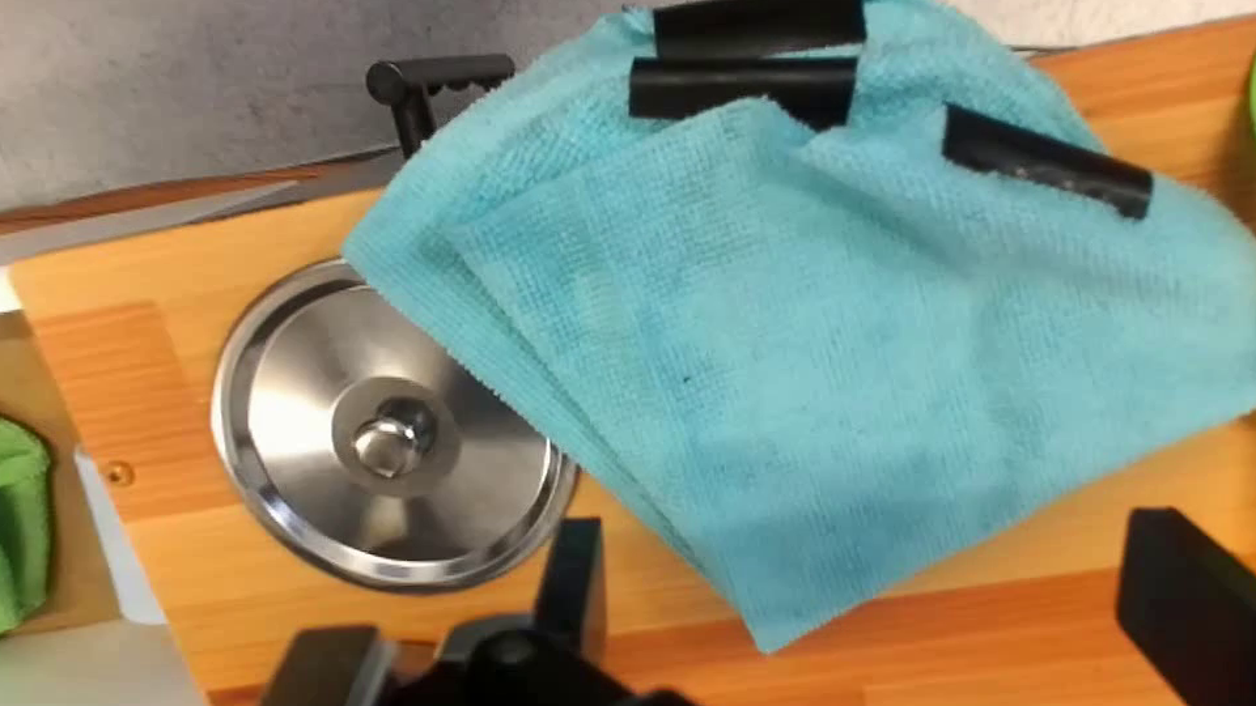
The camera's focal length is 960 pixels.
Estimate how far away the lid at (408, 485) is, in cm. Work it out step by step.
Physical size ≈ 9.9 cm
Endpoints: (233, 332), (504, 569)
Size in the image = √((504 - 233)² + (569 - 332)²) = 360 px
Depth = focal length · physical size / size in the image = 960 · 9.9 / 360 = 26.4 cm
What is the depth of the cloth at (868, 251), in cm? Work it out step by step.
Physical size ≈ 14.4 cm
Endpoints: (629, 509), (1036, 73)
Size in the image = √((1036 - 629)² + (509 - 73)²) = 596 px
Depth = focal length · physical size / size in the image = 960 · 14.4 / 596 = 23.2 cm
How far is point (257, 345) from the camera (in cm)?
26.2
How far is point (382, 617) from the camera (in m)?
0.298
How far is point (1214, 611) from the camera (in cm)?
13.3
